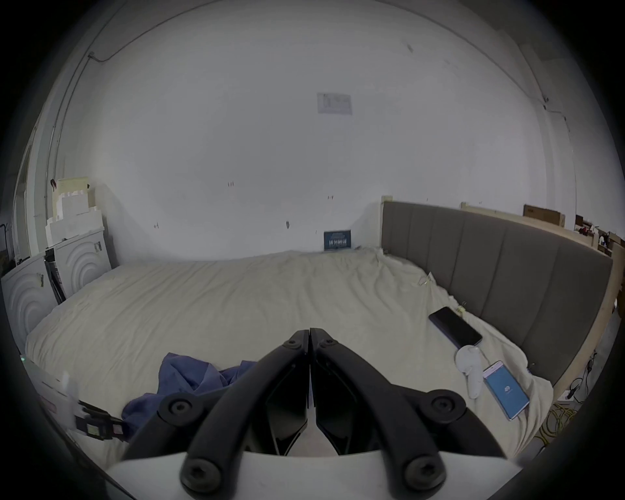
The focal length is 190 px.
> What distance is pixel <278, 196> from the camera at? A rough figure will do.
1078 mm
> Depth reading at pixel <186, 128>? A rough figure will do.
865 mm
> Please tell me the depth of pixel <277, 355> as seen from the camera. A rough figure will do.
75 mm
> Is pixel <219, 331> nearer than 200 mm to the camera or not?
no
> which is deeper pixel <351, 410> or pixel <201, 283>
pixel <201, 283>
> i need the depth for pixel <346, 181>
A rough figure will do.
1090 mm
